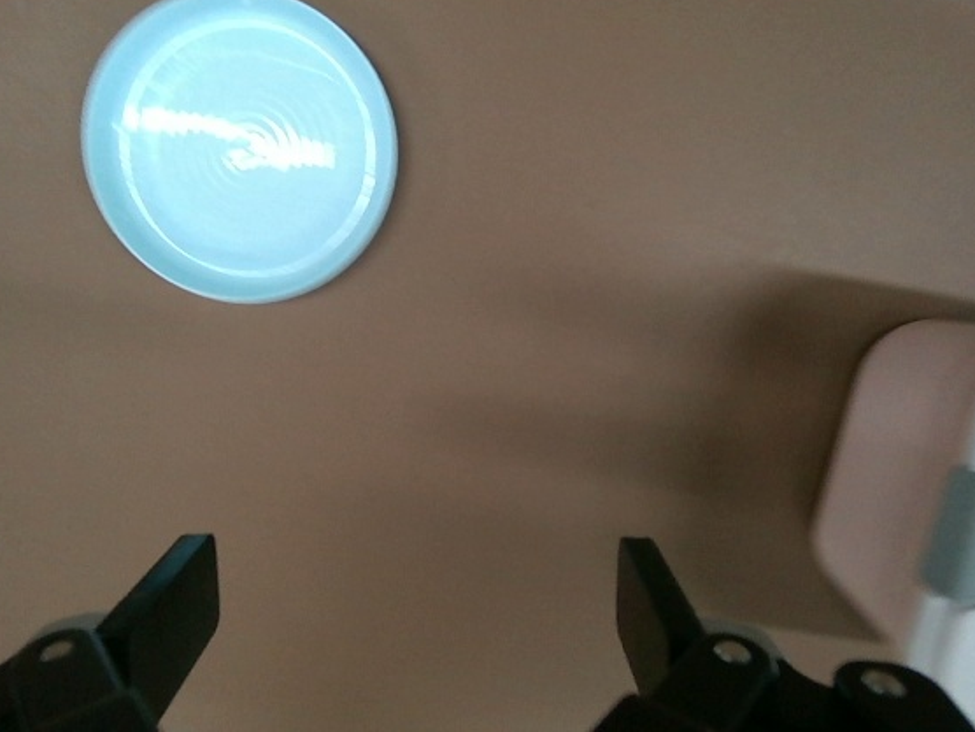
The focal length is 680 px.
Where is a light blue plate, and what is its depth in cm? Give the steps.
Position in the image: (237, 127)
Endpoints: (83, 143), (395, 143)
Span in pixels = 395 - 83 = 312 px
Physical span ≈ 18.7 cm
Distance from the camera = focal length * physical span / span in pixels = 680 * 18.7 / 312 = 40.8 cm
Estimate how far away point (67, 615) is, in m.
0.467
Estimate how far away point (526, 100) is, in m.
0.429
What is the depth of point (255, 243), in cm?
43.0
